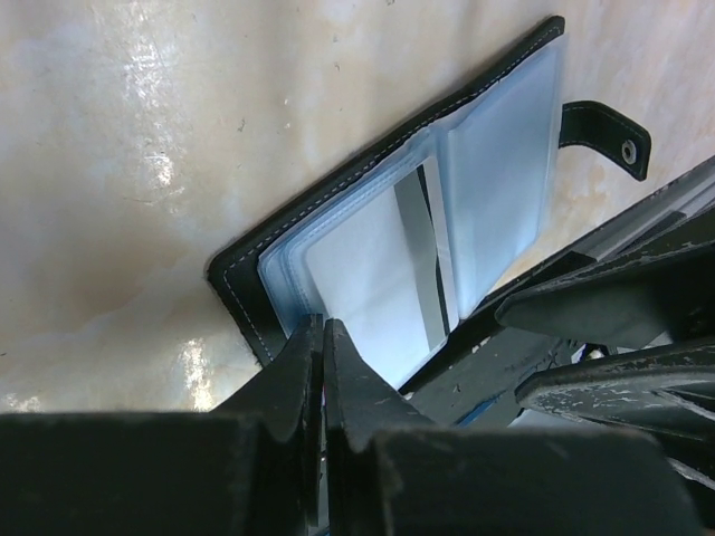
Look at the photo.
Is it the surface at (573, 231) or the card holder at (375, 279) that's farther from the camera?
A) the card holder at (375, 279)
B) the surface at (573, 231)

B

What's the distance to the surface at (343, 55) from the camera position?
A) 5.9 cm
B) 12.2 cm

B

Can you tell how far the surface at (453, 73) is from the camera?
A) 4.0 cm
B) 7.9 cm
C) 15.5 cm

C

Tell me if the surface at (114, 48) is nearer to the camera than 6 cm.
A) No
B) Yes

A

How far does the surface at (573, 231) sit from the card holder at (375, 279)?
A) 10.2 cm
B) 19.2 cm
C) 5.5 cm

B

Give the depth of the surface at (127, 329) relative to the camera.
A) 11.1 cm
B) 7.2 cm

A

